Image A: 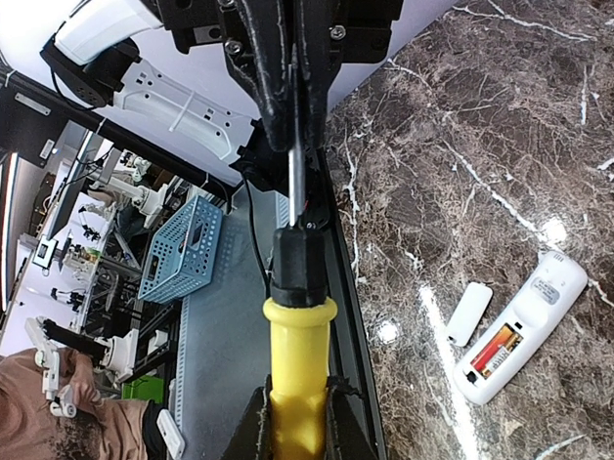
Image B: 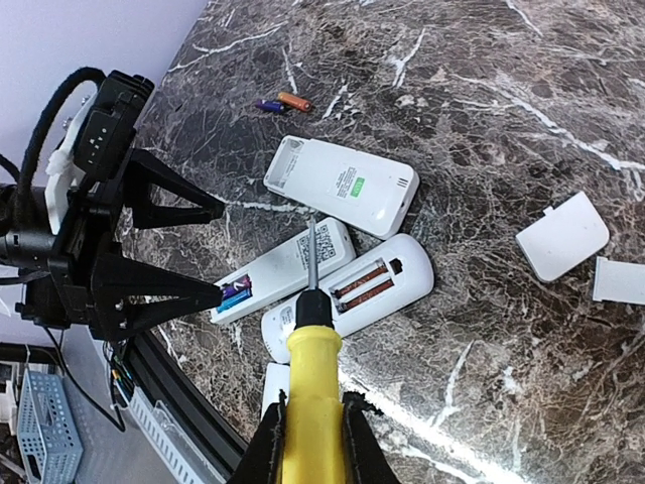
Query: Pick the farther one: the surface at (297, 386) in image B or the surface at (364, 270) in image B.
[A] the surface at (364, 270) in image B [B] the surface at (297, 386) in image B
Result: [A] the surface at (364, 270) in image B
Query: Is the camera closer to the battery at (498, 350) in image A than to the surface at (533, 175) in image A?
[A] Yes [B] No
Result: [A] Yes
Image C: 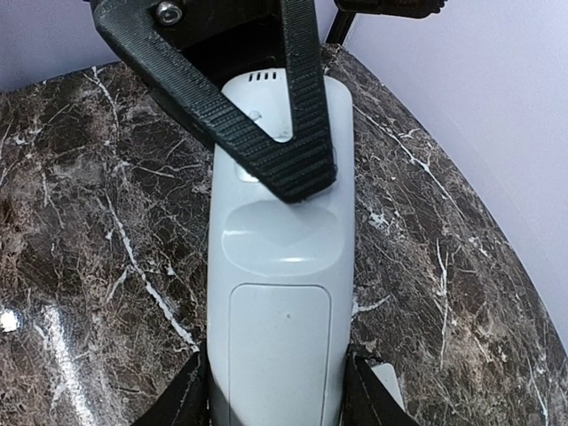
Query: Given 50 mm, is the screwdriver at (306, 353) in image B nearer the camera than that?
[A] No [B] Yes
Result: [A] No
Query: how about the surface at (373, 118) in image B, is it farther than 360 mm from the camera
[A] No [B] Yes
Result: [A] No
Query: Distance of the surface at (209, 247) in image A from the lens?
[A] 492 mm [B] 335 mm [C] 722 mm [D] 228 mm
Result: [C] 722 mm
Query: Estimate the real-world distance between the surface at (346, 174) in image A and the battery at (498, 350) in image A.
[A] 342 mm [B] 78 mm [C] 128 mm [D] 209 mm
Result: [A] 342 mm
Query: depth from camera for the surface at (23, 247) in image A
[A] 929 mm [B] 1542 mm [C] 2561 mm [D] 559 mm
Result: [C] 2561 mm
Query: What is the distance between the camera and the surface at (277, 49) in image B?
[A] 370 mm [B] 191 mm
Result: [A] 370 mm
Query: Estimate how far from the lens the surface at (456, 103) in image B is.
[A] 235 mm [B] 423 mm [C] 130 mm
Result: [A] 235 mm
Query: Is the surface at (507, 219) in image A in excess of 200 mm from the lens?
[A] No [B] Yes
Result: [B] Yes
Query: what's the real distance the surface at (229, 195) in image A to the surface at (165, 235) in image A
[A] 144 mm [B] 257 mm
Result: [B] 257 mm
